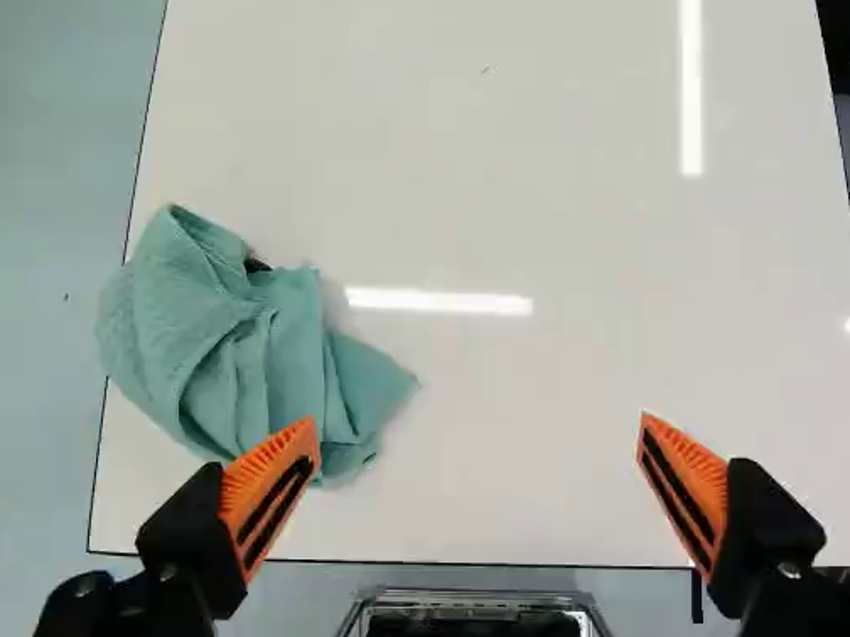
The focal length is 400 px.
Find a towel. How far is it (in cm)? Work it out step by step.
Pixel: (221, 339)
Endpoints: (195, 450), (301, 267)
Apparent size = √((301 - 195)² + (450 - 267)²) = 211 px
True size ≈ 13.9 cm
Distance = focal length · true size / apparent size = 400 · 13.9 / 211 = 26.4 cm
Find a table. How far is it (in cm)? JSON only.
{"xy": [559, 255], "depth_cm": 32.3}
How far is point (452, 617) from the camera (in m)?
0.908
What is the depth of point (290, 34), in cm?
34.9
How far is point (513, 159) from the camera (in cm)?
33.5
